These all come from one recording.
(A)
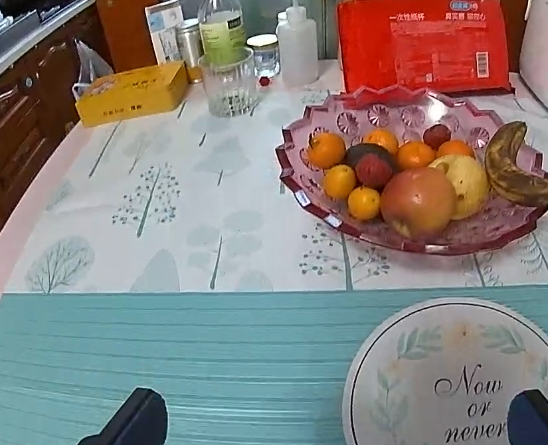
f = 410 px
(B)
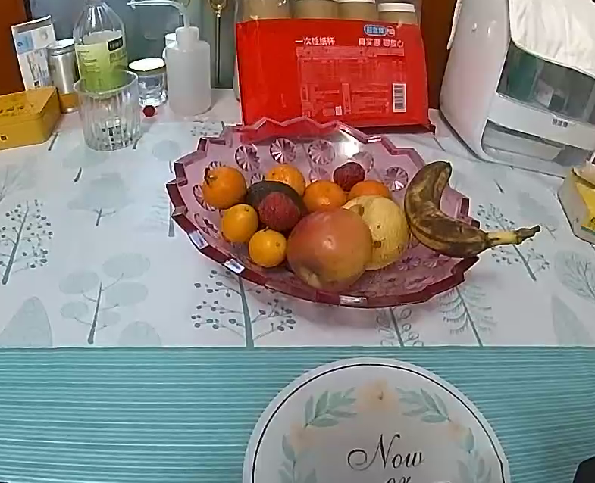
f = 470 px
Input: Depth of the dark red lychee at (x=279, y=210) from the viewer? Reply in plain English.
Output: Roughly 38 cm from the viewpoint.
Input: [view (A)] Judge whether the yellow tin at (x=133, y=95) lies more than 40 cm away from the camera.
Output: Yes
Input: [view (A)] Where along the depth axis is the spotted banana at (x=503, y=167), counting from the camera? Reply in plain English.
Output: The depth is 34 cm.
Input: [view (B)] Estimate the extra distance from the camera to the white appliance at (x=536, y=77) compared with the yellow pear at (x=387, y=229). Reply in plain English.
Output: Around 18 cm, I think.
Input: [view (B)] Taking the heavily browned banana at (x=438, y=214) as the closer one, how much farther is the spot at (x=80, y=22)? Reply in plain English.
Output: It's 17 cm farther away.
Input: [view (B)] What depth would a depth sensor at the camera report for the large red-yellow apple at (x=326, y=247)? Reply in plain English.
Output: Estimated at 35 cm.
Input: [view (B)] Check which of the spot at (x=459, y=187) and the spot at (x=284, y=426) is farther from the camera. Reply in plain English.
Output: The spot at (x=459, y=187) is farther.
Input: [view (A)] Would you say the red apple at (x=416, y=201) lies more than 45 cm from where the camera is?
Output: No
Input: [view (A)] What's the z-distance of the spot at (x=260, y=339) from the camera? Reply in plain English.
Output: Estimated at 34 cm.
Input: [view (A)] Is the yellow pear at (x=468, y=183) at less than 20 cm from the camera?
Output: No
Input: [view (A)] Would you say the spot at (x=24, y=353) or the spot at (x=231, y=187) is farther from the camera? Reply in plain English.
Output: The spot at (x=231, y=187) sits farther back.
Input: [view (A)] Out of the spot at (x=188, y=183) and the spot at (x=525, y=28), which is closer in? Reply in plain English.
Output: The spot at (x=188, y=183) sits closer.
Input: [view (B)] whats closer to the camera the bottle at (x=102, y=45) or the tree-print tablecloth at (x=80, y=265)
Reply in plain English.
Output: The closer one is the tree-print tablecloth.
